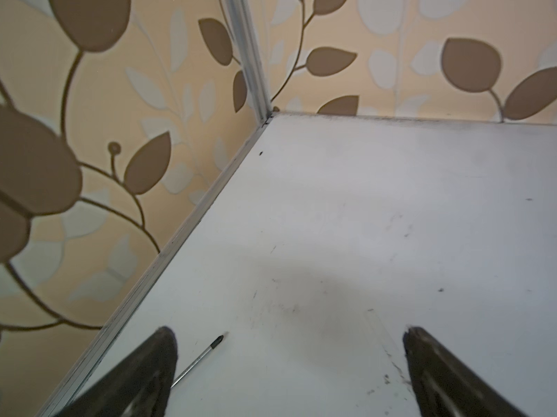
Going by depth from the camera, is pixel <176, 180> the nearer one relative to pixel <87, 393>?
nope
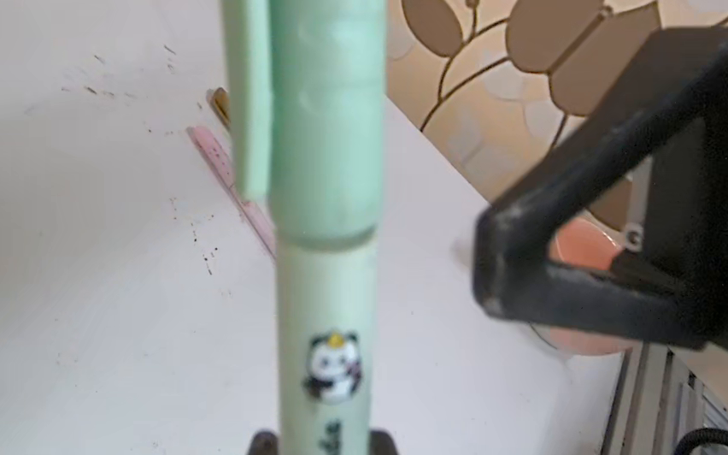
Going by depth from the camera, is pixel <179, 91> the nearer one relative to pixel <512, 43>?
yep
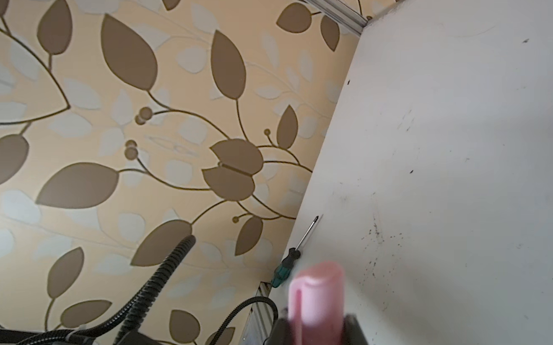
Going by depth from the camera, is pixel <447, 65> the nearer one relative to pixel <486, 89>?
nope
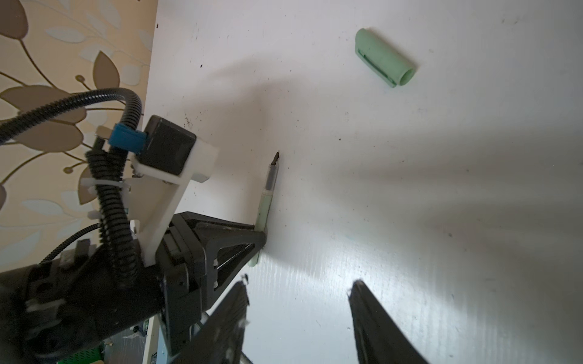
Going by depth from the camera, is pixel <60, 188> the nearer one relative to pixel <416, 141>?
nope
